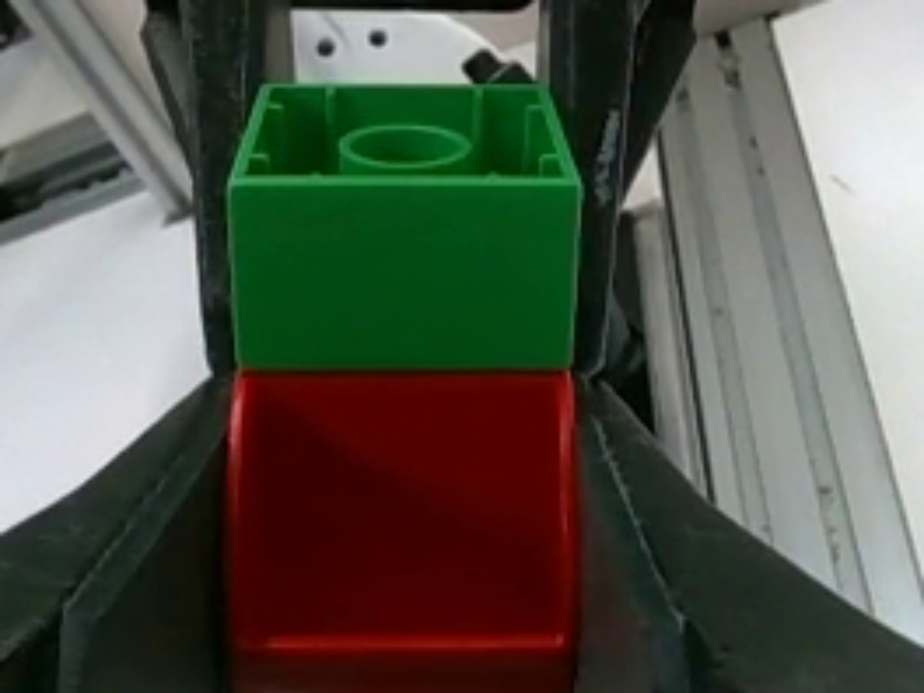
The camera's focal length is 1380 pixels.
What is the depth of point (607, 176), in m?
0.161
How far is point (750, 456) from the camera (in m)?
0.533
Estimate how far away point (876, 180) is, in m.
0.621
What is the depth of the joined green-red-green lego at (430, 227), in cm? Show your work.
Physical size ≈ 3.1 cm
Edges: (232, 227), (575, 227)
Size in pixels = 575 - 232 = 343 px
Depth = focal length × physical size / size in pixels = 1380 × 3.1 / 343 = 12.5 cm
